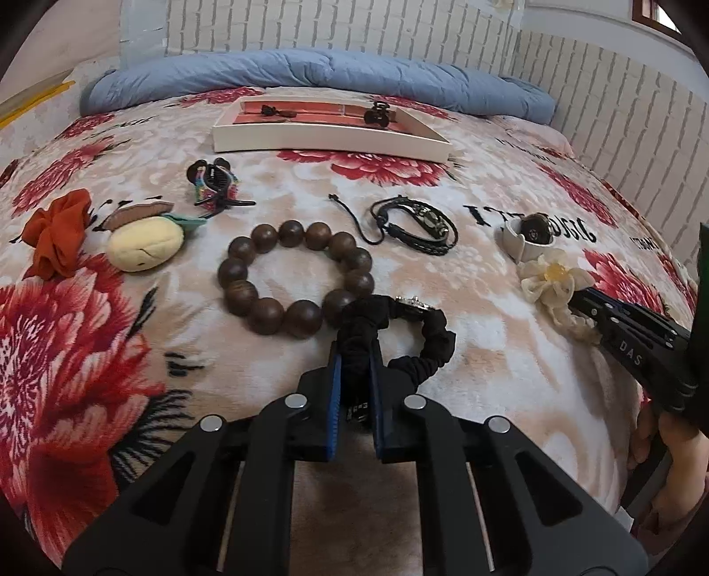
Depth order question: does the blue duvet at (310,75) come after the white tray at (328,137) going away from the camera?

yep

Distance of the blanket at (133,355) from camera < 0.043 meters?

nope

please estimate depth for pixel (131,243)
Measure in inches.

4.8 inches

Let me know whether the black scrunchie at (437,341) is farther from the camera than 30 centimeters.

nope

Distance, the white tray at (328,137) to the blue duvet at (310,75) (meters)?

0.658 meters

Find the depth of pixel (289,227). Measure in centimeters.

18.5 centimeters

